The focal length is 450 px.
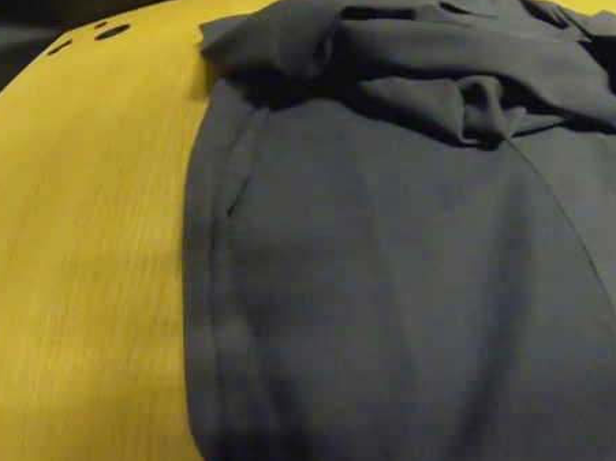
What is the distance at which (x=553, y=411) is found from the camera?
0.397 feet

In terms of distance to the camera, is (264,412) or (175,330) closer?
(264,412)

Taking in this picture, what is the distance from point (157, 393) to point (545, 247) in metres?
0.175

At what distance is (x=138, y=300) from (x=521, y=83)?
0.235 metres

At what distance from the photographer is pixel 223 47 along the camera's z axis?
0.261m

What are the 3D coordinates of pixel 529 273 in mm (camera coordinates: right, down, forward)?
(89, 17, 161)

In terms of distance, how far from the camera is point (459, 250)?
0.175m

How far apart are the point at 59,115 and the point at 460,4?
43.6cm

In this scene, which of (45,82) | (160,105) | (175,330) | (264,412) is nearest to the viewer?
(264,412)

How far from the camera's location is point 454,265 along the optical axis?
0.170m

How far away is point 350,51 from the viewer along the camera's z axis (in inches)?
9.09

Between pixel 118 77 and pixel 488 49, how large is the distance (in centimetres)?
34.0

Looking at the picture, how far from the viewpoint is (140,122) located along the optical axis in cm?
30.6

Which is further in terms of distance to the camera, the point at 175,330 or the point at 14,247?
the point at 14,247

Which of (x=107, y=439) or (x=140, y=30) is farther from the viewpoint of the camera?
(x=140, y=30)

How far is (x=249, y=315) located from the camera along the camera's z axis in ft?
0.547

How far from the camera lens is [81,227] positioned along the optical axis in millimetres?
232

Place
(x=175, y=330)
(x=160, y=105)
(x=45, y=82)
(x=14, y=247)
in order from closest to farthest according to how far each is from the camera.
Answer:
(x=175, y=330) → (x=14, y=247) → (x=160, y=105) → (x=45, y=82)

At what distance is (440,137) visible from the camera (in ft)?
0.742

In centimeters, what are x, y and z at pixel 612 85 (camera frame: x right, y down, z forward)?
(19.0, -11.8, 21.9)

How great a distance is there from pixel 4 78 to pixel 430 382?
0.848 meters

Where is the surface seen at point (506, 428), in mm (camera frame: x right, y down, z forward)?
(67, 73, 121)
